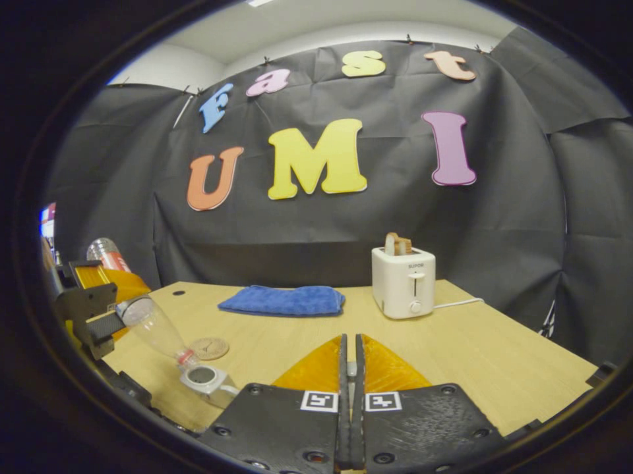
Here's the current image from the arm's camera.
<question>What is the depth value of the spot at pixel column 189, row 212?
[A] 90.9 centimetres [B] 200.9 centimetres [C] 135.1 centimetres [D] 61.1 centimetres</question>
<answer>A</answer>
<question>What is the depth value of the spot at pixel column 409, row 262?
[A] 41.2 centimetres [B] 9.4 centimetres [C] 19.7 centimetres [D] 4.5 centimetres</question>
<answer>A</answer>
<question>Camera-to-spot at pixel column 310, row 212 range?
[A] 31.8 centimetres [B] 48.5 centimetres [C] 73.8 centimetres [D] 112.3 centimetres</question>
<answer>C</answer>
<question>Depth reading at the spot at pixel column 272, row 99?
[A] 123.0 centimetres [B] 296.3 centimetres [C] 190.9 centimetres [D] 79.3 centimetres</question>
<answer>D</answer>
<question>What's the length of the vector from the spot at pixel column 444, row 103 to the spot at pixel column 264, row 309?
[A] 95.4 centimetres [B] 60.9 centimetres</question>
<answer>A</answer>
